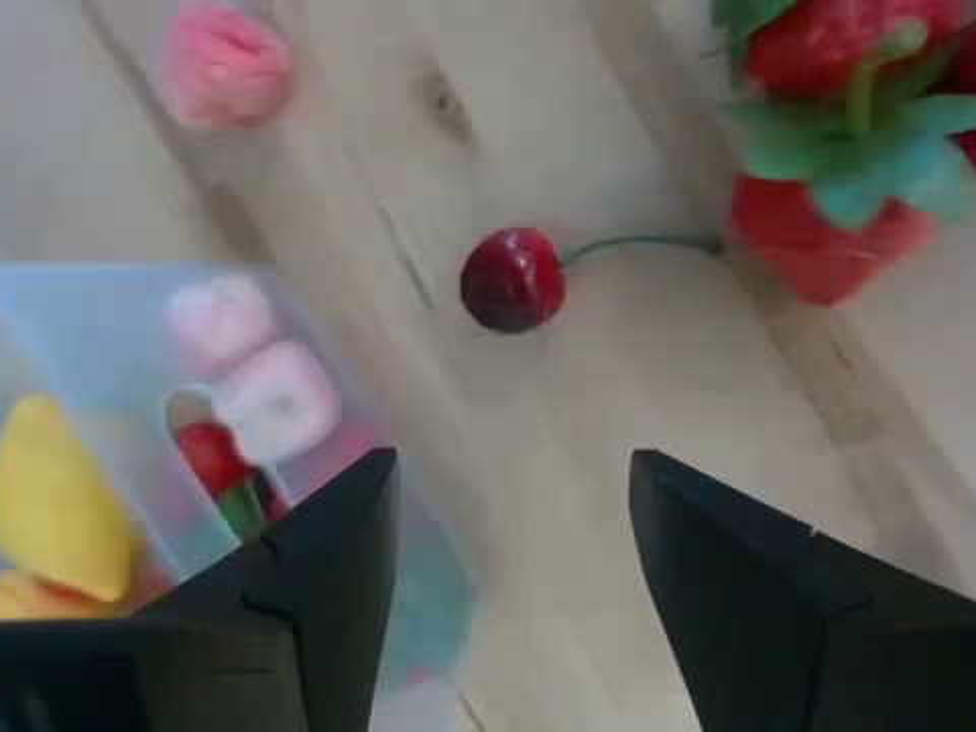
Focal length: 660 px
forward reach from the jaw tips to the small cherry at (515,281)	0.03 metres
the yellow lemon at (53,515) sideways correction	left by 0.12 metres
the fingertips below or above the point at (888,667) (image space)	above
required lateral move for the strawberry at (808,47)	right
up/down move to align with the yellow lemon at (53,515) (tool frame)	down by 0.04 metres
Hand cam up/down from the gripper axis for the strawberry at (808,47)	up
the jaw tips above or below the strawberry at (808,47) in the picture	below
